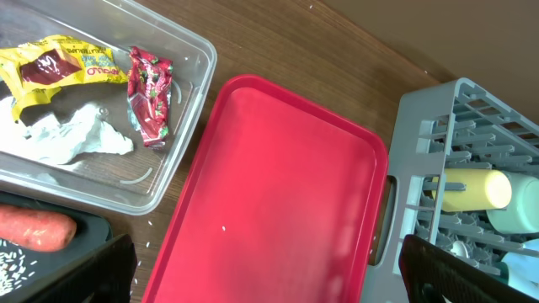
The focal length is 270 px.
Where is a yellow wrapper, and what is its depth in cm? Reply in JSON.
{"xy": [55, 62], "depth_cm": 26.8}
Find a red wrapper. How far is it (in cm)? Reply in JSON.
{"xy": [150, 72], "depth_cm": 33.2}
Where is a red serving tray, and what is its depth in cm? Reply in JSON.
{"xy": [268, 239], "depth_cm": 38.0}
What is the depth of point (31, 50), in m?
0.261
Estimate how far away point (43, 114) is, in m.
0.298
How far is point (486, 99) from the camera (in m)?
0.442
